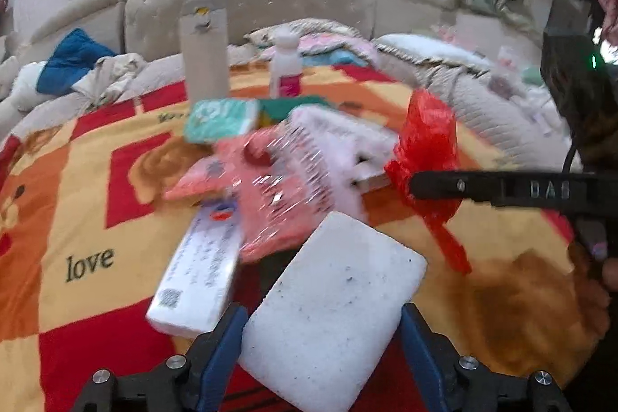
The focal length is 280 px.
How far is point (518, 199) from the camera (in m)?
0.098
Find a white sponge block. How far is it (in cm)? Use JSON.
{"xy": [317, 337], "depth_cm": 10.6}
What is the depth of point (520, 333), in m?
0.165
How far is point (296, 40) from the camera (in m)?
0.313
